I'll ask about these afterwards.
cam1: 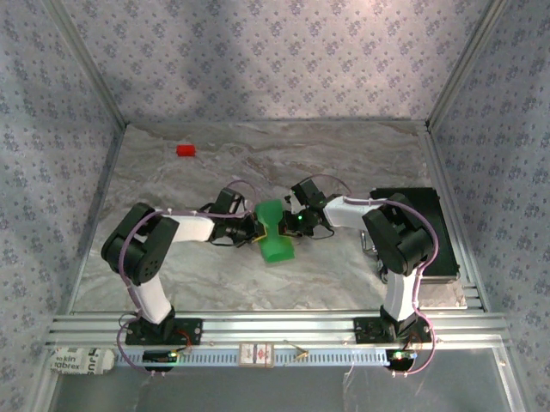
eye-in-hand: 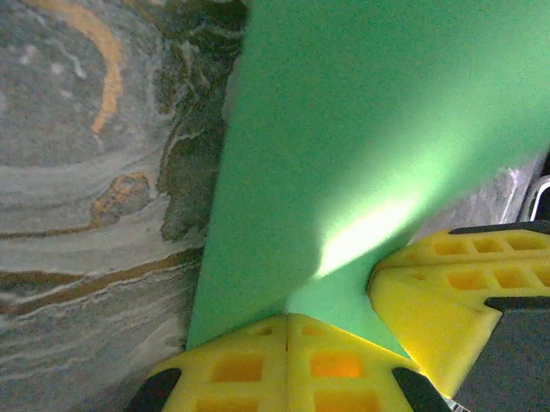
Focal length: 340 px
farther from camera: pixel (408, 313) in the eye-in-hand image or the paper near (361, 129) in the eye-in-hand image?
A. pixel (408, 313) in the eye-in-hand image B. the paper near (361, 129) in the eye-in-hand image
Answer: A. pixel (408, 313) in the eye-in-hand image
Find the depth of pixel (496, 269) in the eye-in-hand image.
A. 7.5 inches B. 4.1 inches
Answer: B. 4.1 inches
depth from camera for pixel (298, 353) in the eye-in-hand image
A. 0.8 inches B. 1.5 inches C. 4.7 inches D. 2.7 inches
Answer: D. 2.7 inches
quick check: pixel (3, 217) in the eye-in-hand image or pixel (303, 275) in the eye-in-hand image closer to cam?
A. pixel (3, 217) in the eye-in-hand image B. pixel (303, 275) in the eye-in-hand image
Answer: A. pixel (3, 217) in the eye-in-hand image
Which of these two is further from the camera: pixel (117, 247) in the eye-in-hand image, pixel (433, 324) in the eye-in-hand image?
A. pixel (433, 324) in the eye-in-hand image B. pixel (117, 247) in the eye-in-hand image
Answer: A. pixel (433, 324) in the eye-in-hand image
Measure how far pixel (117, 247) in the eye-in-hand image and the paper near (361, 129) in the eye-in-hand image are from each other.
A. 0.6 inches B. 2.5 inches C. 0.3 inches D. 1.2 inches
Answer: B. 2.5 inches
